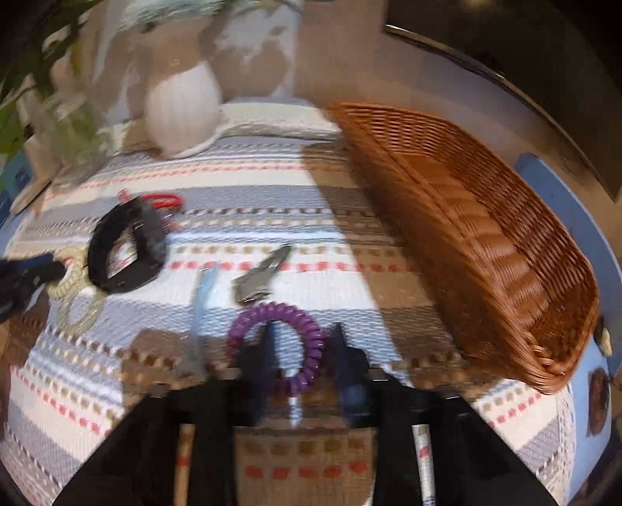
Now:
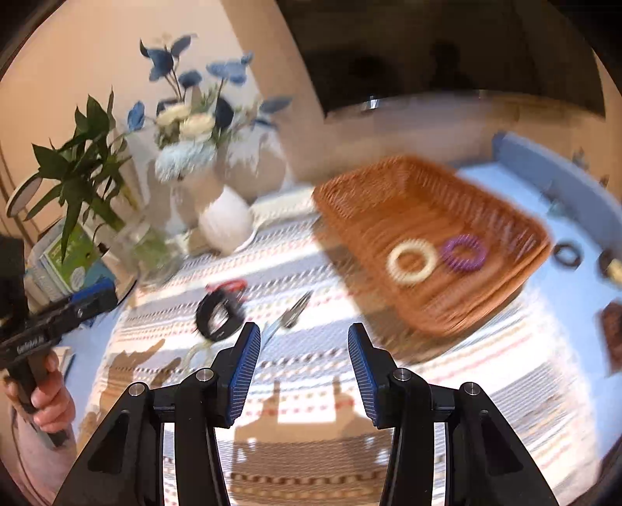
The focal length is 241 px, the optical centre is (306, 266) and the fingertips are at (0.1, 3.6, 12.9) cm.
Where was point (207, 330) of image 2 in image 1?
[103, 268]
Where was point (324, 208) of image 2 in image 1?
[349, 127]
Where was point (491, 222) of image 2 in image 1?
[538, 239]
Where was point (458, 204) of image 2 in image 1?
[505, 200]
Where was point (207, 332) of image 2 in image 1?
[104, 272]
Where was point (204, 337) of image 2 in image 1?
[91, 283]
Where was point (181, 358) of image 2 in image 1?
[51, 308]
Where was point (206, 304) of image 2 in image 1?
[112, 221]
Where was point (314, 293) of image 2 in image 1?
[297, 249]
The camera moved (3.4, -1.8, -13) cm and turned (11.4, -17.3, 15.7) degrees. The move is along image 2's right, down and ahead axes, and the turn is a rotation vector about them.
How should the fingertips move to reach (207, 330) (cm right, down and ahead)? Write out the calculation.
Same point in image 1: (103, 268)
Lens distortion: too large to triangulate
Depth by eye ≈ 28.5 cm
Right of the camera ≈ -12.9 cm
Down from the camera ≈ 8.2 cm
Offset = (right, down, depth) − fingertips = (-12.9, 8.2, 28.5) − (0.1, 3.6, 12.9) = (-13.0, 4.6, 15.6) cm
Between the fingers? no
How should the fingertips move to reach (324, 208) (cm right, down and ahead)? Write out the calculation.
Same point in image 1: (349, 127)
Lens distortion: large, but it has little effect on this depth
With the camera's turn undone = (349, 127) rotated by (-11.4, 17.3, -15.7) degrees = (388, 161)
Parallax in x = 388 − 324 = 64 px
Pixels from centre = 388 − 306 = 82 px
Depth = (focal length × move right − pixels from centre × move ahead) / parallax = (241 × 3.4 − 82 × (-13)) / 64 = (819.4 − (-1066)) / 64 = 1885.4 / 64 = 29.5 cm
Right of the camera ≈ 2.3 cm
Down from the camera ≈ -7.3 cm
Offset = (right, down, depth) − fingertips = (2.3, -7.3, 29.5) − (0.1, 3.6, 12.9) = (2.2, -10.9, 16.6) cm
Between the fingers? no
